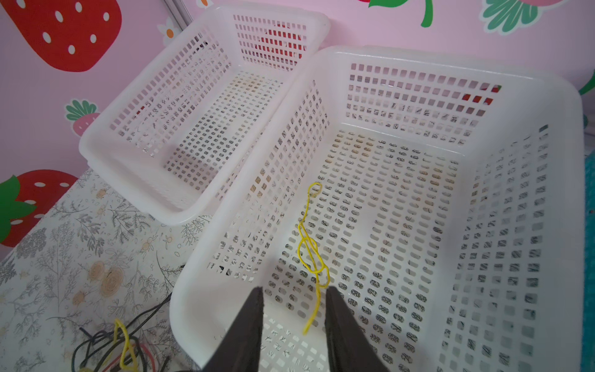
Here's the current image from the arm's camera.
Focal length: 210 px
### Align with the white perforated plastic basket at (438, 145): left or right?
right

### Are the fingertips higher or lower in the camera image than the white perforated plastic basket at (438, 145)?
lower

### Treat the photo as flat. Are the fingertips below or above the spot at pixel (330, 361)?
above

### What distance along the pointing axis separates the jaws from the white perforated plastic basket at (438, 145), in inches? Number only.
8.4

